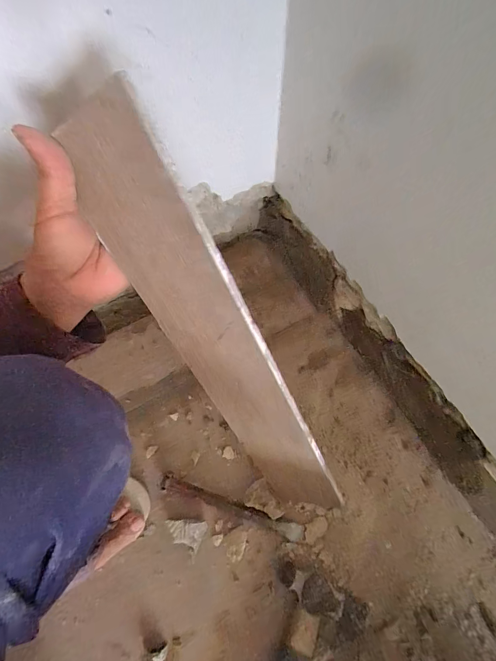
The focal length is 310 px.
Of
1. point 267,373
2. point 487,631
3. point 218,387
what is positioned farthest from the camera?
point 487,631

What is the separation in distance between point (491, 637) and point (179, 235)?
58.0cm

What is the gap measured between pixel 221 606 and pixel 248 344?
0.365 meters

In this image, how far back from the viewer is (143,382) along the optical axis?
0.521m

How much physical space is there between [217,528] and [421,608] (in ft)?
0.898

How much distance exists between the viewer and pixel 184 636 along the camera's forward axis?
389 millimetres

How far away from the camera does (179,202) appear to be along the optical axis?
8.21 inches

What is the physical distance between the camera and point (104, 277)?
262mm

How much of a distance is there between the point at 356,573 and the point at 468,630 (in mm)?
138

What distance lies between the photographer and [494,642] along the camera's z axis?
37.5 cm

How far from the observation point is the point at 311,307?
1.877 feet

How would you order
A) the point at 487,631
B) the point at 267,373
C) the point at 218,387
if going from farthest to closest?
the point at 487,631
the point at 218,387
the point at 267,373

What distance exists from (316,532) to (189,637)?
0.201 meters

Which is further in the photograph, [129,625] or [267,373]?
[129,625]

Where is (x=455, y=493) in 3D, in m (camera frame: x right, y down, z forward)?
(0.293, 0.230, 0.440)

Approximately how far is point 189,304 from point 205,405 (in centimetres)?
28.0

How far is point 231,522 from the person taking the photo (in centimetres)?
43.4

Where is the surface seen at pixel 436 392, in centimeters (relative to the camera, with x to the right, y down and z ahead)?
(24.1, 7.9, 39.8)

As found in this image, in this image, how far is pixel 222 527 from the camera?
0.432m

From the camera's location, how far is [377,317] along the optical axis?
427 mm

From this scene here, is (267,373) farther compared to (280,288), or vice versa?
(280,288)

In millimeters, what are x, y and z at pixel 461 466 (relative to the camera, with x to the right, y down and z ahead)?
(302, 193, 442)

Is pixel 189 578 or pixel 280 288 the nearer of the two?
pixel 189 578
